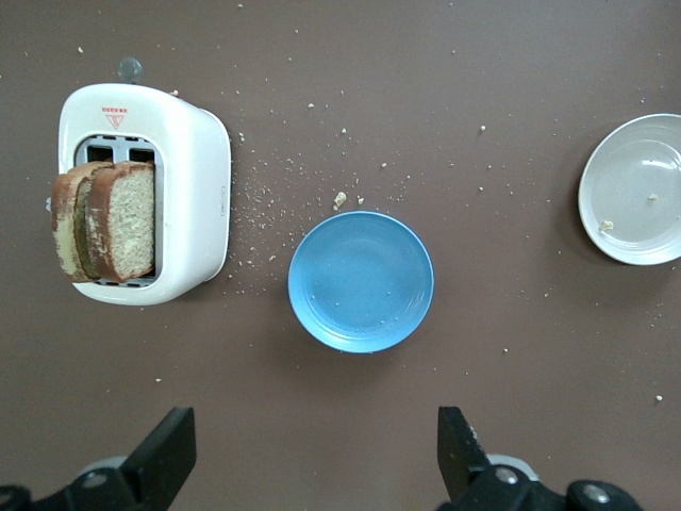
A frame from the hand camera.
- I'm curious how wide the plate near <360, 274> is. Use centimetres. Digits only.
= 19.7
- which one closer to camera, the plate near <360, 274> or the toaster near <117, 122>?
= toaster
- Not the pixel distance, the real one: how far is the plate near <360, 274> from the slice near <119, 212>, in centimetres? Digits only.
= 31.7
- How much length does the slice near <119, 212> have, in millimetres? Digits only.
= 105
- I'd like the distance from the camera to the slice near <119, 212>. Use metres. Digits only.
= 0.356
